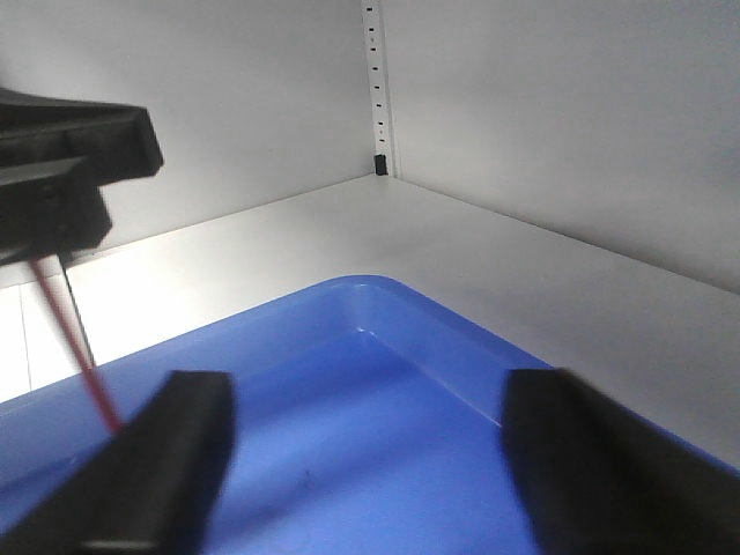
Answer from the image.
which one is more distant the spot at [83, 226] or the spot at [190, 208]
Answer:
spot at [190, 208]
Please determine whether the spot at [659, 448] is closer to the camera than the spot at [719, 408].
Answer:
Yes.
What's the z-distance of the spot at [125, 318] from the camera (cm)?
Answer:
41.7
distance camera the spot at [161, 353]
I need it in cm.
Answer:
30.6
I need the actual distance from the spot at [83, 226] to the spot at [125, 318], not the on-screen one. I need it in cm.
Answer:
28.6
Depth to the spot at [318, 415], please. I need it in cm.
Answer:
29.0
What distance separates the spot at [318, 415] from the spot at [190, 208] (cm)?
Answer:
35.3
